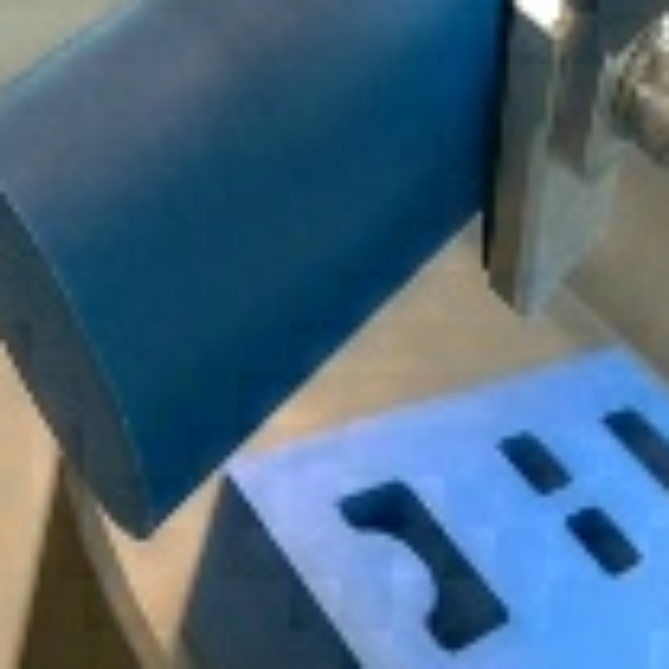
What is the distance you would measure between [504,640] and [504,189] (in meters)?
0.183

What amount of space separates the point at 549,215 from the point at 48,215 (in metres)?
0.059

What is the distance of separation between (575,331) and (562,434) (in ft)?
0.657

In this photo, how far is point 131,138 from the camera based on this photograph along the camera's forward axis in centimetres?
10.4

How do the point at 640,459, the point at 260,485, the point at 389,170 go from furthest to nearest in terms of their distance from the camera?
the point at 640,459
the point at 260,485
the point at 389,170

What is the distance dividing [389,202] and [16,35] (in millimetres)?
341

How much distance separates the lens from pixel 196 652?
31.0 centimetres

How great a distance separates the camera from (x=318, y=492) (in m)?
0.300

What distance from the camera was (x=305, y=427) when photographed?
16.14 inches

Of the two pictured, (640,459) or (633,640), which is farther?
(640,459)

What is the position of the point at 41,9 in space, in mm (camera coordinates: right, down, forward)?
(-123, -103, 426)

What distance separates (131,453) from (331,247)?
0.089 feet

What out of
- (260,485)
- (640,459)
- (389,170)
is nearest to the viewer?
(389,170)

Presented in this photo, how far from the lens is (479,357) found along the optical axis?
19.93 inches

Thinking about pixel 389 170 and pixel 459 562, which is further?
pixel 459 562

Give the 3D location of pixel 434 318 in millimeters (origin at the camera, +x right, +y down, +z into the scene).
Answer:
(52, -6, 515)

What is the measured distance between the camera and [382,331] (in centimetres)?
48.7

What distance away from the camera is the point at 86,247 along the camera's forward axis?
101 millimetres

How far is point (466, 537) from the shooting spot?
31.2 centimetres

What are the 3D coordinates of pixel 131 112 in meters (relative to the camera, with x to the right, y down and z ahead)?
(-0.021, -0.017, 0.105)

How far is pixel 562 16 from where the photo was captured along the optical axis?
0.346ft

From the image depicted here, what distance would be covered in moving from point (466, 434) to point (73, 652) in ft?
0.527

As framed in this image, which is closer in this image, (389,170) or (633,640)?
(389,170)
